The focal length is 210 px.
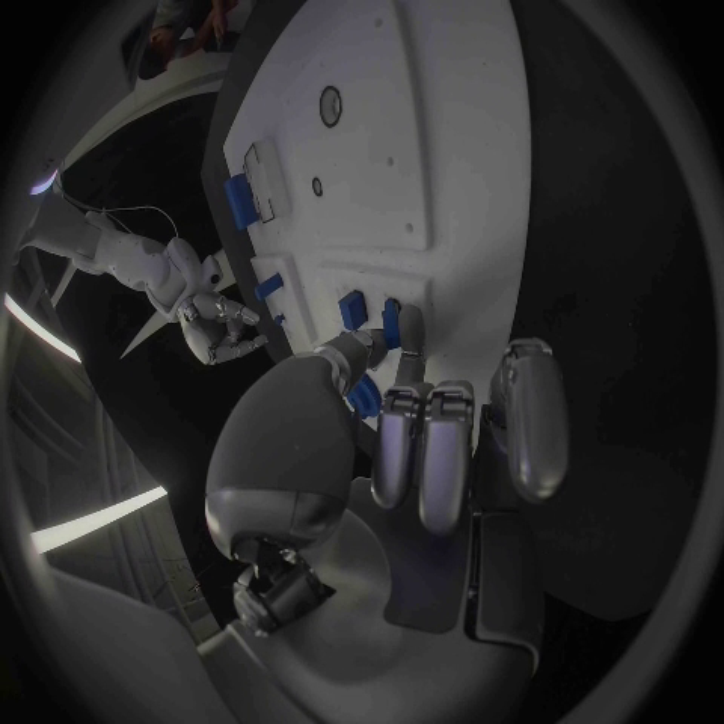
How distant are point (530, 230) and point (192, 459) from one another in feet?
5.360

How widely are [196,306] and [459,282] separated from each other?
1.263 feet

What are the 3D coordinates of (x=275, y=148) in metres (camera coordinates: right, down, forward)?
(-0.088, -0.168, 0.147)

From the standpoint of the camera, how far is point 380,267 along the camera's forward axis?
13.9cm

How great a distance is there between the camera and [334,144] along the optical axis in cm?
10.1

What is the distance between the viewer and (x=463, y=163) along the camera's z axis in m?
0.070

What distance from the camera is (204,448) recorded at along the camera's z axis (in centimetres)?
108.2

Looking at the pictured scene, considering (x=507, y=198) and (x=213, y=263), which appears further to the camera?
(x=213, y=263)

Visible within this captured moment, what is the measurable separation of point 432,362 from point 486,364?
43 millimetres

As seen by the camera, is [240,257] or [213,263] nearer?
[213,263]

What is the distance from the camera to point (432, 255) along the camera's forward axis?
10.8 centimetres

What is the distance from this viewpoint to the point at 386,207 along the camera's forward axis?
10.2 centimetres

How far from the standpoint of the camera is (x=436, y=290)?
11.7 centimetres

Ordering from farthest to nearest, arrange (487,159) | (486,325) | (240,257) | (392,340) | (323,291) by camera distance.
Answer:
(240,257)
(323,291)
(392,340)
(486,325)
(487,159)

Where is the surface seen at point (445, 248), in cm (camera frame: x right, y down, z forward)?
(4.3, -5.1, 10.0)

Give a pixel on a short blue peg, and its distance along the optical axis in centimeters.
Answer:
(389, 319), 13.0 centimeters

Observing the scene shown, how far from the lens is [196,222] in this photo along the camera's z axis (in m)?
1.007

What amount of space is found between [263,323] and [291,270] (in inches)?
13.88
